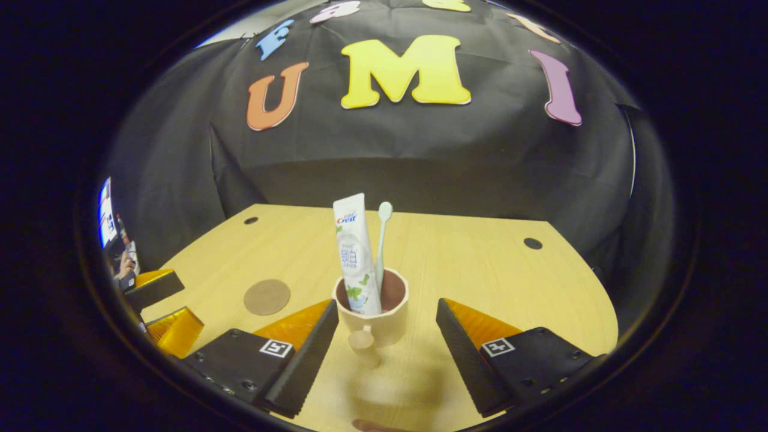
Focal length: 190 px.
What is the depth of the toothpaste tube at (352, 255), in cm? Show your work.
Physical size ≈ 2.9 cm
Endpoints: (340, 258), (371, 253)
Size in the image = sqrt((371 - 340)^2 + (258 - 253)^2) = 31 px
Depth = focal length * physical size / size in the image = 190 * 2.9 / 31 = 17.8 cm
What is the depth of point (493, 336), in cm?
7.6
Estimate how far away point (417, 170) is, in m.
0.48
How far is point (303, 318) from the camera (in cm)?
10.3
